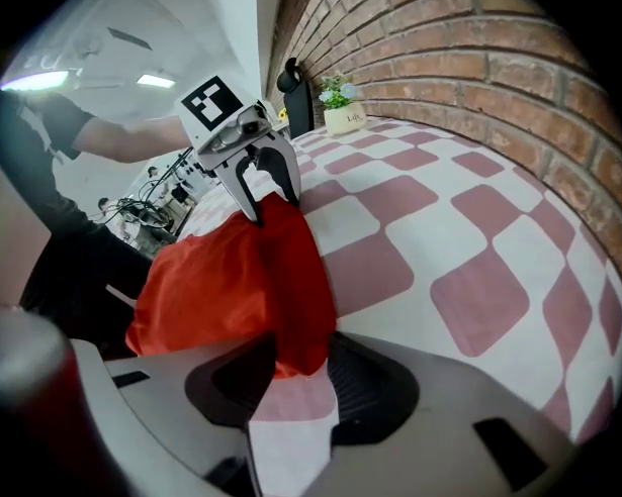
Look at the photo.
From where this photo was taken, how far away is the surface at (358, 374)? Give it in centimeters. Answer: About 5.9 cm.
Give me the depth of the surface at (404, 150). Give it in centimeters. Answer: About 21.9 cm.
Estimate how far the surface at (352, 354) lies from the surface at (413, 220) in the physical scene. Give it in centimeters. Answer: About 12.9 cm.
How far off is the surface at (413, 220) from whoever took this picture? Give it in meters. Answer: About 0.131 m.
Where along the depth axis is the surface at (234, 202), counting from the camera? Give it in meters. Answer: About 0.330 m.
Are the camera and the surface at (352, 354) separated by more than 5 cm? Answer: Yes.
